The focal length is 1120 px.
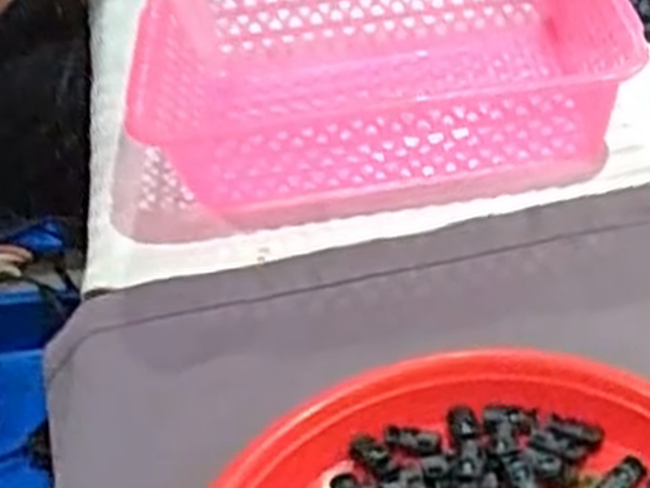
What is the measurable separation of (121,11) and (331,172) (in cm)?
34.2

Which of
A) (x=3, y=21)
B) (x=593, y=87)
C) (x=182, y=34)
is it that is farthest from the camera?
(x=3, y=21)

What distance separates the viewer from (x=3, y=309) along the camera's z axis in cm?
109.1

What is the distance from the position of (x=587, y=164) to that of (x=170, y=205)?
10.54 inches

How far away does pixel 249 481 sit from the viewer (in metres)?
0.514

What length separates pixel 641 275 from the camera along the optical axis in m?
0.599

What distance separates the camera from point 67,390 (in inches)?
24.21

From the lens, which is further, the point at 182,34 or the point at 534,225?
the point at 182,34

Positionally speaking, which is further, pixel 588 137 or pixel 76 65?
pixel 76 65

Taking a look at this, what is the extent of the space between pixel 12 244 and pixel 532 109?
2.105 feet

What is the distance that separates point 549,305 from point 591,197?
0.322 ft

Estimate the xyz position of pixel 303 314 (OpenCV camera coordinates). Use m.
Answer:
(-0.011, 0.039, 0.632)

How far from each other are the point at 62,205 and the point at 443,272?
1.860ft

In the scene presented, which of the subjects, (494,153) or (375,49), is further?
(375,49)

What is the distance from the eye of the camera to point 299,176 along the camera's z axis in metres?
0.690

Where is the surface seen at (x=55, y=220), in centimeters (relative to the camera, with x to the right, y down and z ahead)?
(-25.7, -2.3, 111.1)

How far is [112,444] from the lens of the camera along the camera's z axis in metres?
0.588

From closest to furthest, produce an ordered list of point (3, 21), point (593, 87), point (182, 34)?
point (593, 87), point (182, 34), point (3, 21)

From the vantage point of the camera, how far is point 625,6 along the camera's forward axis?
0.709 metres

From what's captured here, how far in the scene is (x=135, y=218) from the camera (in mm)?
730

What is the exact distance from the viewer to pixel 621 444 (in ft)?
1.673

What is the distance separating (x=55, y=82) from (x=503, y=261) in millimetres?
551

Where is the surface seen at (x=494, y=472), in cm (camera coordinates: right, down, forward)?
(7.7, 10.4, 50.8)
